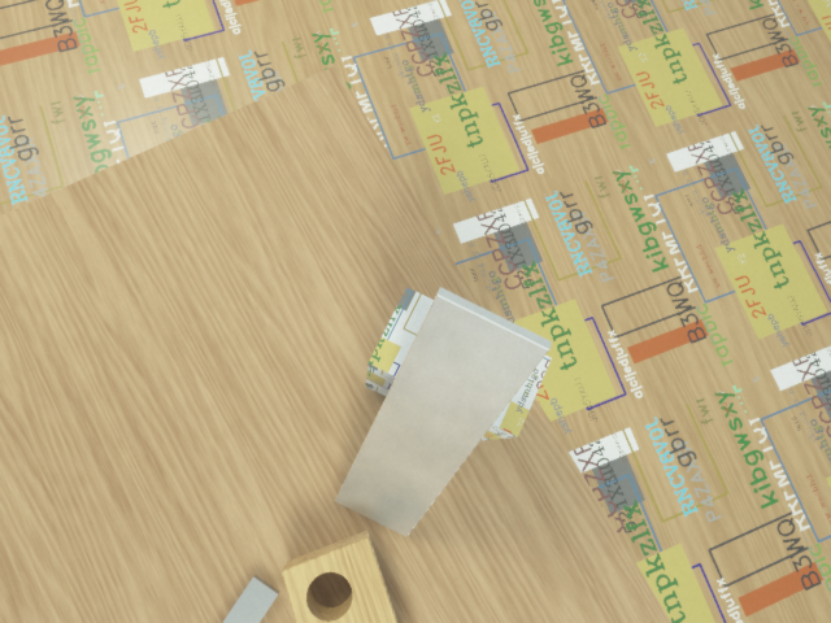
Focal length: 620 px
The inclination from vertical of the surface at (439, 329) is 32 deg.
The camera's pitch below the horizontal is 76 deg.
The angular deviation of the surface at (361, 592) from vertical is 90 deg.
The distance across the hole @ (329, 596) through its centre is 2 centimetres.
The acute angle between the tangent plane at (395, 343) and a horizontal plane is 0 deg.
